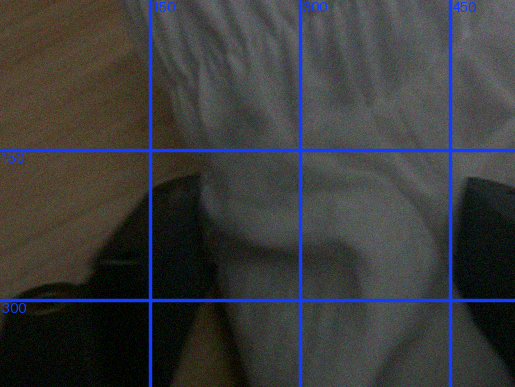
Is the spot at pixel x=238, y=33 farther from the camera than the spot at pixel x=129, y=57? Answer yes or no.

No

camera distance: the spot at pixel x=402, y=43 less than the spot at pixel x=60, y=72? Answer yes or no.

Yes

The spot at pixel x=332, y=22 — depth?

I'd say 0.106m.

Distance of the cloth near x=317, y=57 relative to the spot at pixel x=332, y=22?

They're about 0.008m apart.

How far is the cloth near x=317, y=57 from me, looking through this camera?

About 0.108m from the camera.

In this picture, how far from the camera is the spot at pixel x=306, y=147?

The spot at pixel x=306, y=147 sits about 0.106m away.

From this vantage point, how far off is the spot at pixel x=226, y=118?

0.108m or so.

